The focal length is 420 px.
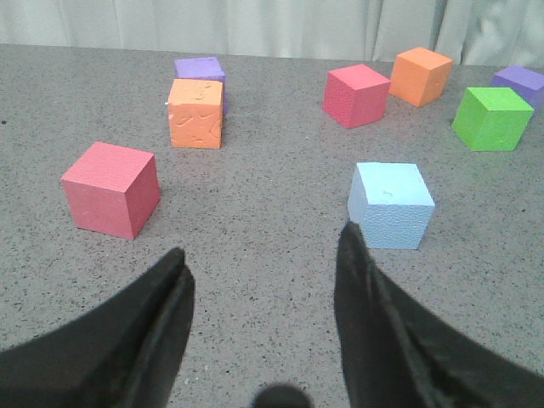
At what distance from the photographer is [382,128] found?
1.880ft

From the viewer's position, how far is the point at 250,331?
328 millimetres

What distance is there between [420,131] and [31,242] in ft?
1.574

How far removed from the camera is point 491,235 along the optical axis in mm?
425

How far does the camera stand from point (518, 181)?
0.498 metres

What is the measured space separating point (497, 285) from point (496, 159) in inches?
8.36

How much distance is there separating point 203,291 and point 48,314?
0.120 m

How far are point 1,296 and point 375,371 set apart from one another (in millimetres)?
351

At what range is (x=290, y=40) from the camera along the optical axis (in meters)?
0.724

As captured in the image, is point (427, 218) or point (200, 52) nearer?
point (427, 218)

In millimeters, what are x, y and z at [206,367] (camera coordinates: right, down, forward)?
(-48, 132, 304)

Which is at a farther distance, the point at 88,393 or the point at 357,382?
the point at 357,382

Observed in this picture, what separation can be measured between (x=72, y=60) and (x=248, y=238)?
477 millimetres

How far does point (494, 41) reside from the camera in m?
0.739

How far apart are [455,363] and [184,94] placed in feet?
1.503

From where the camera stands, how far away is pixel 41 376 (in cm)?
6.1

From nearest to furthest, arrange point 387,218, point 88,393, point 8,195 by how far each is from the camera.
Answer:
point 88,393
point 387,218
point 8,195

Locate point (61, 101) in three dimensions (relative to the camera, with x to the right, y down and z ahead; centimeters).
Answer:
(-29.0, -11.5, 57.8)

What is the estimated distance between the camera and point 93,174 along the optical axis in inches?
14.46

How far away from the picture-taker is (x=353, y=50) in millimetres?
740

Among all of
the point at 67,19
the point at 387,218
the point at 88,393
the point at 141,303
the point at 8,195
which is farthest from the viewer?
the point at 67,19

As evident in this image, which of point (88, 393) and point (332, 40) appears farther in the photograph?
point (332, 40)

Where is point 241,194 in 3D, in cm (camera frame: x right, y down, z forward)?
(-3.3, 1.0, 45.1)
